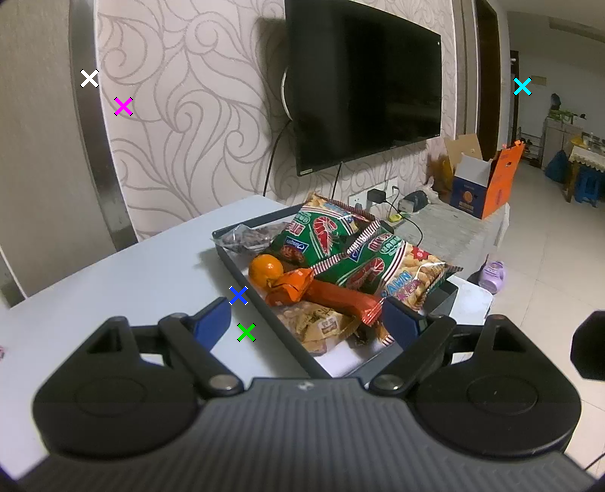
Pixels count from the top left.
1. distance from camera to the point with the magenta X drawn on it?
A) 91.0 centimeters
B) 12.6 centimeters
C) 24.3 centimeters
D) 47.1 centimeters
D
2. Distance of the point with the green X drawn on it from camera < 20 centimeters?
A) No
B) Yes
A
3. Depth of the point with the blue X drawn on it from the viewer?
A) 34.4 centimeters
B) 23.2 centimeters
A
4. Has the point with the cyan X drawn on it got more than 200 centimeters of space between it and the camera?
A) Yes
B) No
A
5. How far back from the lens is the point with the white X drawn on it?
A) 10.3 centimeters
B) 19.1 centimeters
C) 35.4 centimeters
C
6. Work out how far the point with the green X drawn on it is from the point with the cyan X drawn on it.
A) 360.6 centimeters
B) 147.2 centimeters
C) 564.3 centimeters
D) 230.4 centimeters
C
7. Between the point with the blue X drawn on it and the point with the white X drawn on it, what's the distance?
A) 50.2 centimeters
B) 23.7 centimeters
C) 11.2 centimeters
A
